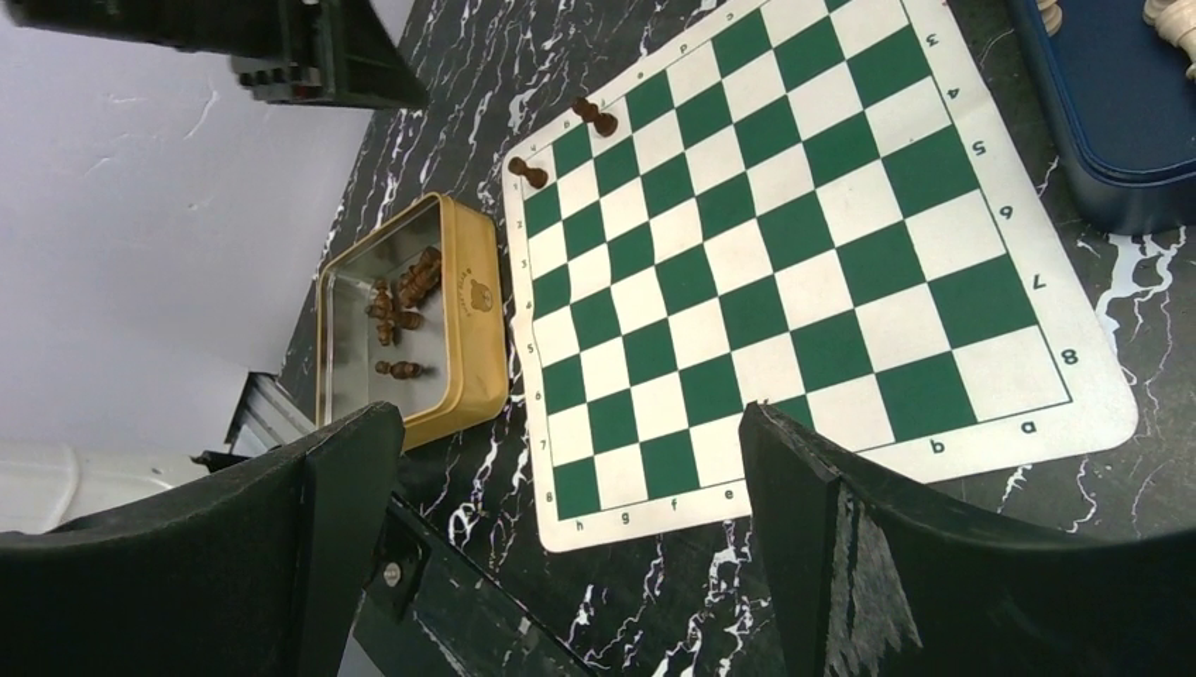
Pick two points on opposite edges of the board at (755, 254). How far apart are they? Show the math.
Actual span ≈ 33.9 cm
Edges: (515, 300), (1038, 202)
Span in the image = √((1038 - 515)² + (300 - 202)²) = 532 px
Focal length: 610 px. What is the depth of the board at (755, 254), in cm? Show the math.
Distance = focal length · actual span / span in the image = 610 · 33.9 / 532 = 38.9 cm
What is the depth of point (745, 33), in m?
0.405
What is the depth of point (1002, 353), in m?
0.280
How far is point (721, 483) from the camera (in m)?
0.352
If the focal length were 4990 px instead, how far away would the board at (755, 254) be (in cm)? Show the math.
Distance = focal length · actual span / span in the image = 4990 · 33.9 / 532 = 318.0 cm
